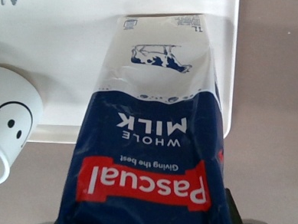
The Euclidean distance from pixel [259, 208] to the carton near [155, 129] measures 0.34 meters.
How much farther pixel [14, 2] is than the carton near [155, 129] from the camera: 0.12 meters.
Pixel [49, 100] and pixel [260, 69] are 0.23 meters apart.
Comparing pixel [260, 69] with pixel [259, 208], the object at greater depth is pixel [259, 208].
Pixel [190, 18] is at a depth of 0.24 meters.
